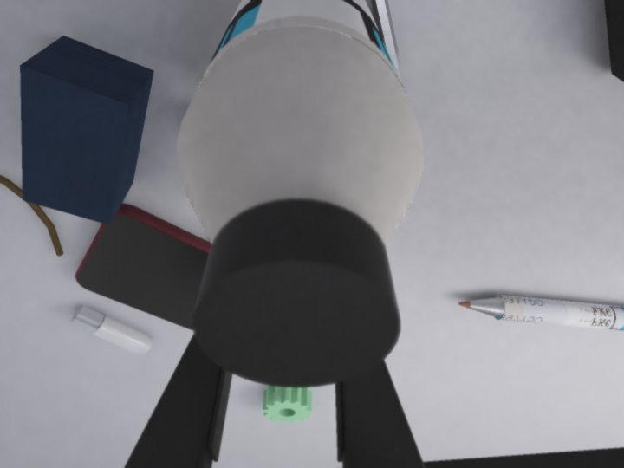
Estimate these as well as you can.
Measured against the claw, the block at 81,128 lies left.
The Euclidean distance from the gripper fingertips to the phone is 14 cm.
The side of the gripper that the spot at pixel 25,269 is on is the left.
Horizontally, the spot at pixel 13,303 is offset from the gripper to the left.
